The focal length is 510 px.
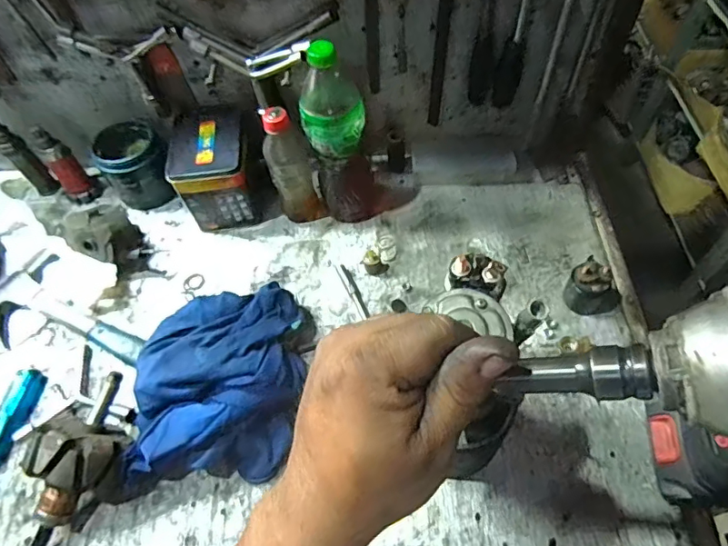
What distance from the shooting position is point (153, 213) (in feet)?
2.688

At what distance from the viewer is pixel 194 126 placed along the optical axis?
72.8 cm

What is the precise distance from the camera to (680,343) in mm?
193

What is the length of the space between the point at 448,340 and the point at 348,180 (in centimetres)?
50.3

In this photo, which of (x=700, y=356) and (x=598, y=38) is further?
(x=598, y=38)

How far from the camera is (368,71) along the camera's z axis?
0.691 meters

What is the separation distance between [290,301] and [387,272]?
0.146 meters

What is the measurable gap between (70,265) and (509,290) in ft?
1.992

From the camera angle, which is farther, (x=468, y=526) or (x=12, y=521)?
(x=12, y=521)

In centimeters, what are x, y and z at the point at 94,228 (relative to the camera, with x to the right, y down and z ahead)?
(-34.7, -6.1, 70.4)

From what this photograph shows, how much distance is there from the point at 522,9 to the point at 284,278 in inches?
18.38

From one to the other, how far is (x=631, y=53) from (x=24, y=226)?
182.5cm

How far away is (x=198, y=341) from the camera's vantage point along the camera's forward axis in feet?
2.020

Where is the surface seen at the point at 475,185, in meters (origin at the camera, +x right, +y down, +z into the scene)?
(0.180, -0.140, 0.792)

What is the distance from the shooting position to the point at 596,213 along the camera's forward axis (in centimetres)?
75.5

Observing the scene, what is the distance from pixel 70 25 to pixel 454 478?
68.9cm

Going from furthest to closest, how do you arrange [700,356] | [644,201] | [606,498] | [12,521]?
[644,201] > [12,521] > [606,498] > [700,356]

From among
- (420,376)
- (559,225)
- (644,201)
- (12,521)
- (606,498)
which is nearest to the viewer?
(420,376)

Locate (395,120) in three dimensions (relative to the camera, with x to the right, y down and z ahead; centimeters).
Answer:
(5.0, -23.1, 75.3)

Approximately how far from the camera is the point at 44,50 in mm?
672

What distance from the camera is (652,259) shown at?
194.7 centimetres

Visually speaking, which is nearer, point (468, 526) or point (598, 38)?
point (468, 526)

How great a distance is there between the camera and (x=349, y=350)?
9.35 inches
